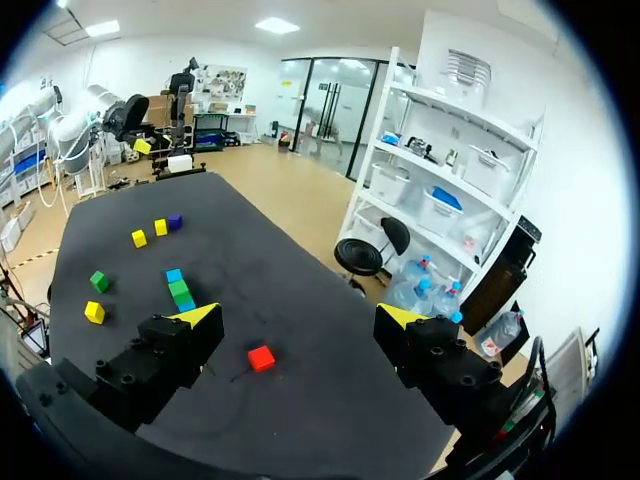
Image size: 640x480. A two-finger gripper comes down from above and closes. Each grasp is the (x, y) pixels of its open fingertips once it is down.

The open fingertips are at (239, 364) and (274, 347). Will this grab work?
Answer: Yes

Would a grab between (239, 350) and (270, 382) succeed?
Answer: Yes

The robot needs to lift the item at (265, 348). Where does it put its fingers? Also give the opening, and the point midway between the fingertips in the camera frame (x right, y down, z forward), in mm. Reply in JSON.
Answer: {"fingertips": [[245, 367], [275, 355]], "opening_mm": 53, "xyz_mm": [-71, 202, 281]}

